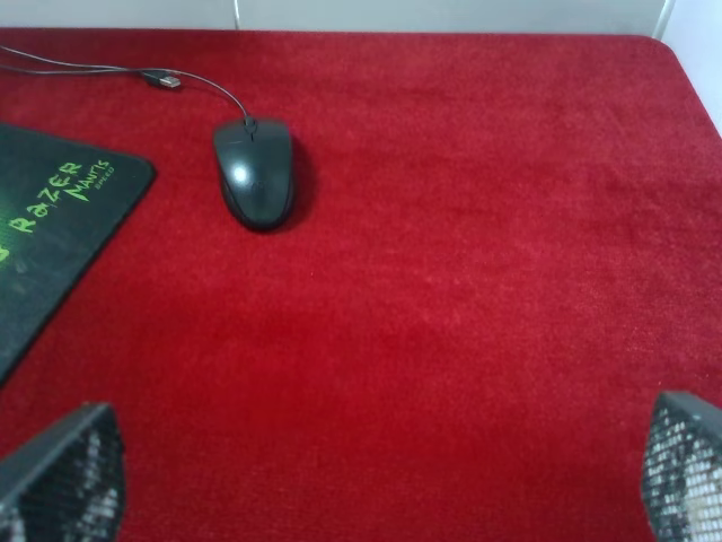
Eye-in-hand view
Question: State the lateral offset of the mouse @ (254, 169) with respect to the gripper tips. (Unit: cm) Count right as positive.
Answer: -6.7

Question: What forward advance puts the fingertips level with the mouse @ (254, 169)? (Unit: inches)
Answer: 14.5

